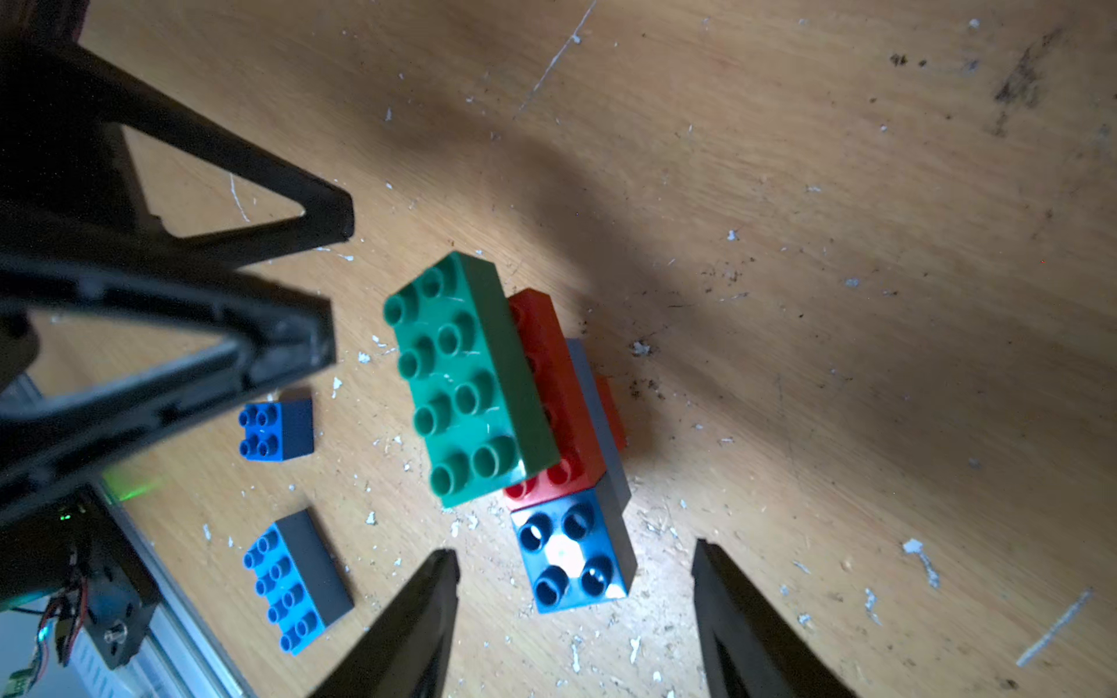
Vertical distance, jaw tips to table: 0.083 m
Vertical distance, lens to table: 0.173 m
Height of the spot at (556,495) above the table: 0.063 m
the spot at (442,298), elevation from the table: 0.080 m
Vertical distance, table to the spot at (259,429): 0.019 m
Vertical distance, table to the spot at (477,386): 0.083 m
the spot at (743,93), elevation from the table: 0.000 m
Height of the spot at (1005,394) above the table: 0.000 m
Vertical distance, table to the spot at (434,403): 0.081 m
